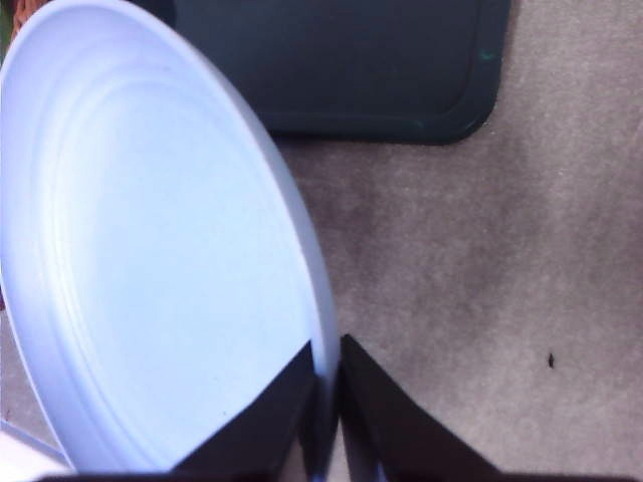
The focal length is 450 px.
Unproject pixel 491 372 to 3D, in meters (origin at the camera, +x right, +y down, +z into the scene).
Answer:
(0.068, 0.055, 0.191)

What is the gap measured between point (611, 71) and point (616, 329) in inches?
4.14

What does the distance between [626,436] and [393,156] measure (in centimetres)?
15.0

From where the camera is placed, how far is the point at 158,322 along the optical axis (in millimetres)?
183

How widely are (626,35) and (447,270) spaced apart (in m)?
0.122

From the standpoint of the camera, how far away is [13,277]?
0.218m

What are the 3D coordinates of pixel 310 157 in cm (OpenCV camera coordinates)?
(-1.0, -4.4, 24.3)

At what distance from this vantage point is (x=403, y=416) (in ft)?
0.266

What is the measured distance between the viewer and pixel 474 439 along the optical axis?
19.0 centimetres

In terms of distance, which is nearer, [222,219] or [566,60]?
[222,219]

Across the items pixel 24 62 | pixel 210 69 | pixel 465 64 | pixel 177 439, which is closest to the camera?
pixel 210 69

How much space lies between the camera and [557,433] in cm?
17.9

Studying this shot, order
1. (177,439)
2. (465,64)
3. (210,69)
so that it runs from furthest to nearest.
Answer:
(465,64) > (177,439) > (210,69)

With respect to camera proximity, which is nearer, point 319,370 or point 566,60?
point 319,370

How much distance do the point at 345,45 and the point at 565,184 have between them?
12.8 cm

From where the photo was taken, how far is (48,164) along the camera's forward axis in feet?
0.654

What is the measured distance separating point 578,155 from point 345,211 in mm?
106

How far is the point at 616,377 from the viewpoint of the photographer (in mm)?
173

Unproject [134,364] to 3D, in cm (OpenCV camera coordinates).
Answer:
(-8.6, 5.5, 20.1)

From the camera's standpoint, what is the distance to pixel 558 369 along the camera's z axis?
0.596 ft

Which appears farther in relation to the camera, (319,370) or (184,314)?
(184,314)

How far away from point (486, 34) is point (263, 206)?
0.144 m

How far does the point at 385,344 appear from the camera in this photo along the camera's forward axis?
21.2 centimetres
